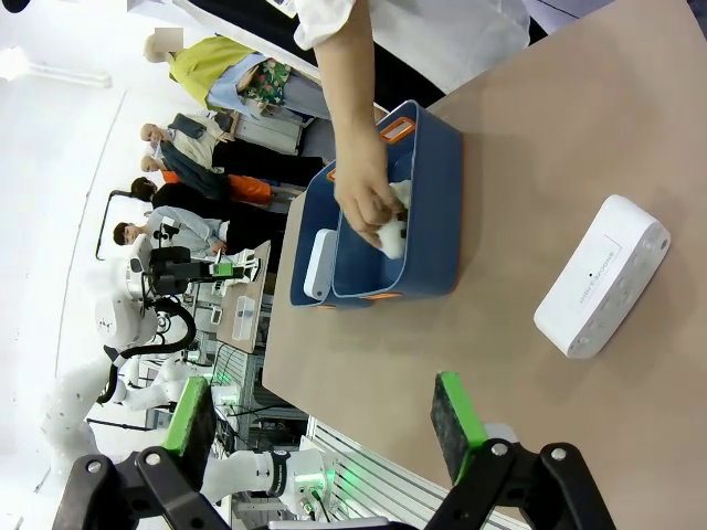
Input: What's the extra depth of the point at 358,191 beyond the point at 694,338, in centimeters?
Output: 27.0 cm.
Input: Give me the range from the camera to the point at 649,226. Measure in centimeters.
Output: 24.5 cm.
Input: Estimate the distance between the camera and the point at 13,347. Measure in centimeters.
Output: 263.6 cm.
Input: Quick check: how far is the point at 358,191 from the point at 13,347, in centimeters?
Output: 383.3 cm.
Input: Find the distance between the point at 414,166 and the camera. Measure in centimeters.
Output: 51.0 cm.
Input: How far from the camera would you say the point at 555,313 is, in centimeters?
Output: 31.0 cm.
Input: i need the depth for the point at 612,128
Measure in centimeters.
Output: 35.3 cm.
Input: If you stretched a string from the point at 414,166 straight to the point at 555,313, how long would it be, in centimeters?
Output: 28.1 cm.
